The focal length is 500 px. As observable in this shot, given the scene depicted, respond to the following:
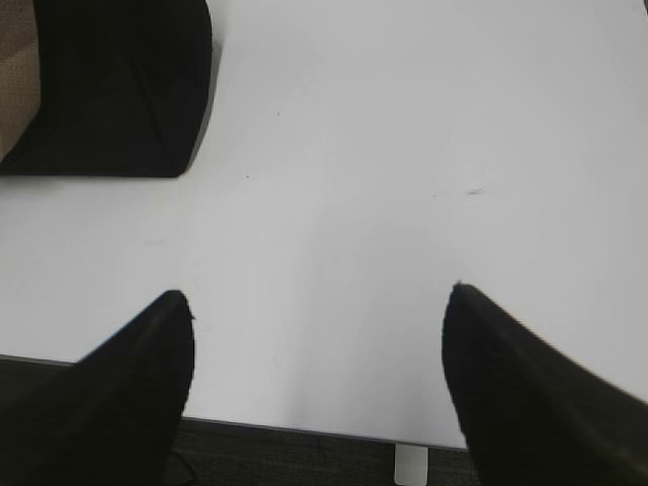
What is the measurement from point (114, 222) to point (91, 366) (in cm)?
31.4

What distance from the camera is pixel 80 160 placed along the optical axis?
0.377m

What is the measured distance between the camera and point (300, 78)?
1.466 feet

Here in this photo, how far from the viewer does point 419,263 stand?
360 mm

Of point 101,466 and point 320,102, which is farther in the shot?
point 320,102

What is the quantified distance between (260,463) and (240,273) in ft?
2.546

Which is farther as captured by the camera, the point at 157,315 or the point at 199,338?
the point at 199,338

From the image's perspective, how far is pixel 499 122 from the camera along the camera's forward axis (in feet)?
1.398

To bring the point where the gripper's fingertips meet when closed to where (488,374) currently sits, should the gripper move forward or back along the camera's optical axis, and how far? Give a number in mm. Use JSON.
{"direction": "back", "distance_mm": 25}

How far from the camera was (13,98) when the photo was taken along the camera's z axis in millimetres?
317

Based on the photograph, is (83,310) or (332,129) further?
(332,129)

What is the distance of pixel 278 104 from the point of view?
431 mm

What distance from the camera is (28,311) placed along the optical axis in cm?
33.9

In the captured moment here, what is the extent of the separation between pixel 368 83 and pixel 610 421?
1.337ft

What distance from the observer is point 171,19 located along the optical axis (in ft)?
1.198

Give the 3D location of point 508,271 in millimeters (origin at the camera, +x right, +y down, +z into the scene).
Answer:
(131, 34, 358)

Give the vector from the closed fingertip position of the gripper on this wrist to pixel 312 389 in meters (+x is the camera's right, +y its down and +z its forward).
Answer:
(-0.008, 0.079, 0.195)

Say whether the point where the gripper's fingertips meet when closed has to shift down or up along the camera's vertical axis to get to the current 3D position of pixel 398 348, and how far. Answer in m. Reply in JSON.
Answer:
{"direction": "down", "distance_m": 0.057}

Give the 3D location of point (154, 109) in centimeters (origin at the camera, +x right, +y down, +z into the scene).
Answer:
(-12.2, -8.2, 35.6)

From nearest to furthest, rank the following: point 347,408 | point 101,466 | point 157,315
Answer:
point 101,466
point 157,315
point 347,408

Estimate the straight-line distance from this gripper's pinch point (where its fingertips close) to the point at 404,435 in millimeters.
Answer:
215

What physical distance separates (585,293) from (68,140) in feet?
1.262

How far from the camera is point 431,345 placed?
331 mm

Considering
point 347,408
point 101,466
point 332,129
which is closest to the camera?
point 101,466

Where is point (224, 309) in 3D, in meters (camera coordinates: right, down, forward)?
(-0.070, 0.058, 0.341)

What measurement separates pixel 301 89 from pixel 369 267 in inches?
7.10

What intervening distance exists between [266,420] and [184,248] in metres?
0.135
